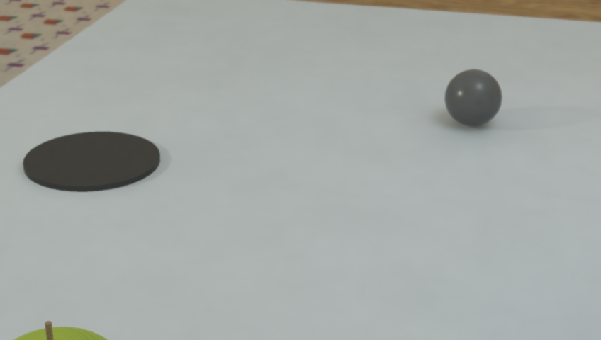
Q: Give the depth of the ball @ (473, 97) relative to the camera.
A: About 70.0 cm.
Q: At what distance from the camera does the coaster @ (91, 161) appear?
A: About 64.5 cm.
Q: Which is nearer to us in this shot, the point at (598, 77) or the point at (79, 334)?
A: The point at (79, 334).
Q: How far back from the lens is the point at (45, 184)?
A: About 61.7 cm.
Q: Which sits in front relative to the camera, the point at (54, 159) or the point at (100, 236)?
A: The point at (100, 236).
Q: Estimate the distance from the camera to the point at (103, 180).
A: About 61.9 cm.
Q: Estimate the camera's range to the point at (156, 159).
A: About 65.0 cm.
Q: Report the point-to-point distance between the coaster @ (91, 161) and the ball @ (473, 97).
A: About 27.7 cm.
